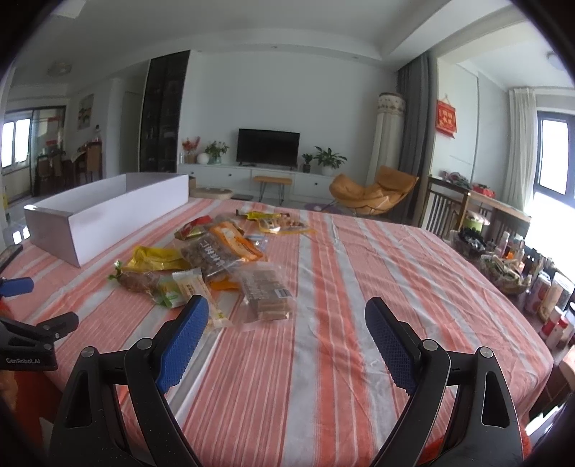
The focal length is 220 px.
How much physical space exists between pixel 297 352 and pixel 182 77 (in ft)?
12.551

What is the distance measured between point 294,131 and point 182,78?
2031 mm

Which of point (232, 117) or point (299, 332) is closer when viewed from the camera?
point (299, 332)

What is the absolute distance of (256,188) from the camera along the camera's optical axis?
2.975 m

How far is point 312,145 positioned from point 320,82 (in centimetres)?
101.4

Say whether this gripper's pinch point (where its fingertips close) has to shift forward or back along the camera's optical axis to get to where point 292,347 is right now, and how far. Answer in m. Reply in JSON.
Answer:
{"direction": "forward", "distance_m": 0.097}

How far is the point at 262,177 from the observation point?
2.824 meters

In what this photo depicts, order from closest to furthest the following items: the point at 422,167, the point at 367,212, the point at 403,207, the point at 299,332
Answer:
the point at 299,332 → the point at 367,212 → the point at 422,167 → the point at 403,207

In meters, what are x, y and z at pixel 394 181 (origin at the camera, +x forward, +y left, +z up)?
(2.157, -1.183, 0.617)

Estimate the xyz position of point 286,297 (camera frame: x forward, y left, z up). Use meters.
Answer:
(0.283, -0.002, -0.078)

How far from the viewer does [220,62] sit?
255.2 cm

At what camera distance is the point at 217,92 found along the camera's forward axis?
2741 millimetres

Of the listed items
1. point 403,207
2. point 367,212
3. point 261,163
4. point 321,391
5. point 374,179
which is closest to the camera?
point 321,391

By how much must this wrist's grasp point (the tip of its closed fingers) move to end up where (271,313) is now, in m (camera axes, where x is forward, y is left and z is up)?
(0.130, 0.018, -0.055)

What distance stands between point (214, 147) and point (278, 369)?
10.953 ft

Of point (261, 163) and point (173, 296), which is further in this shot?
point (261, 163)

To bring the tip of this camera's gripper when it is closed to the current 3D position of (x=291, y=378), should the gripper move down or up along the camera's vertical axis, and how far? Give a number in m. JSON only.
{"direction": "down", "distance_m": 0.102}

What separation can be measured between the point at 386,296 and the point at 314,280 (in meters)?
0.125

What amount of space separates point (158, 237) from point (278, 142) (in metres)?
2.832

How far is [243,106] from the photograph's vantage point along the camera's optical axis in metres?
2.812

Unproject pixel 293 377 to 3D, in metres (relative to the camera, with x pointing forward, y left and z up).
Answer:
(0.188, -0.008, -0.139)

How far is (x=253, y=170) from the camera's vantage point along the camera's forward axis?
9.572ft

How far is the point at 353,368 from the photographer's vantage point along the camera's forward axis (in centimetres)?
20.0

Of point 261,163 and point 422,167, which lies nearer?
point 422,167

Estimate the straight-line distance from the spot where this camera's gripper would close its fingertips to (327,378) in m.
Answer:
0.128

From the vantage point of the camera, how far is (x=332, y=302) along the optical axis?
310mm

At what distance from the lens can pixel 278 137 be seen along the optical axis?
9.513 ft
